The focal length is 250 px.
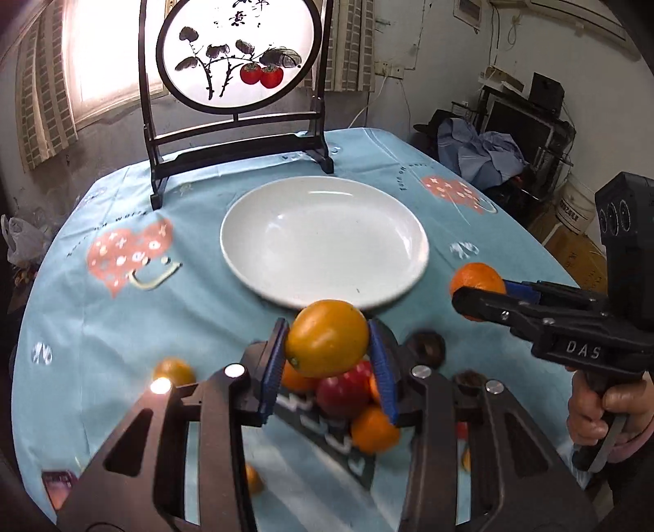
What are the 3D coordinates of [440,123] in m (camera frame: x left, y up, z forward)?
(-0.551, 0.658, 1.001)

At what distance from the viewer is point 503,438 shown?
0.04 metres

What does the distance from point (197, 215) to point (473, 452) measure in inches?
15.72

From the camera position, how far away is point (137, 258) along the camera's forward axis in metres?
0.27

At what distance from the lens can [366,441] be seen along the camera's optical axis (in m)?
0.14

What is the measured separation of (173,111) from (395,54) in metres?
1.08

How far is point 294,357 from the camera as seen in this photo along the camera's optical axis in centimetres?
10.2

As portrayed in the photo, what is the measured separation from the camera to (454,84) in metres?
1.10

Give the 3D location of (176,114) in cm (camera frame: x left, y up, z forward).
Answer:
(62.0, 59.7, 76.9)

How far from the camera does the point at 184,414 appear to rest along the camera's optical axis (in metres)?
0.06

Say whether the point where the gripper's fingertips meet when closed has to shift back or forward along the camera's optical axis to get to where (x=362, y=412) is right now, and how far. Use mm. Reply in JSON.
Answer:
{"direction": "forward", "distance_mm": 27}

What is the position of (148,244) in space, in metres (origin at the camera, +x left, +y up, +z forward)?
(0.254, 0.021, 0.293)

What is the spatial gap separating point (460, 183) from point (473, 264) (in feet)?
1.45

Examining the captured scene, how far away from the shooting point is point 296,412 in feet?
0.58

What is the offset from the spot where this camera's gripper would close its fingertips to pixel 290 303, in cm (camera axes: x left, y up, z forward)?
(3.2, -0.3, 8.3)

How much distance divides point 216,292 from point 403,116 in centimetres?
135.1

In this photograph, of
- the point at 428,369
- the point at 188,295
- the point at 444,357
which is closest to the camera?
the point at 428,369

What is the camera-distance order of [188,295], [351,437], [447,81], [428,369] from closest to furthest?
[428,369], [351,437], [188,295], [447,81]

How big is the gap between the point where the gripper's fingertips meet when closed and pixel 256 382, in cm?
6.2

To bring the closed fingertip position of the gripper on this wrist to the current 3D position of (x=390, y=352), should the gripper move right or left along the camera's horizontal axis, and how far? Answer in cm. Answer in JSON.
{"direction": "right", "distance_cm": 2.5}

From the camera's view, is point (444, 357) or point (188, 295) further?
point (188, 295)

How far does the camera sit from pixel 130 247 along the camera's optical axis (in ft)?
0.92

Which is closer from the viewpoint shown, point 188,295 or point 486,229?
point 188,295

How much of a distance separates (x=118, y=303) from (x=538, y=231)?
58.29 inches

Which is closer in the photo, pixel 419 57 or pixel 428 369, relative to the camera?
pixel 428 369

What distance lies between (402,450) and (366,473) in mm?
36

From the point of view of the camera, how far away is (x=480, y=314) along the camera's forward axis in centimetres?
13.1
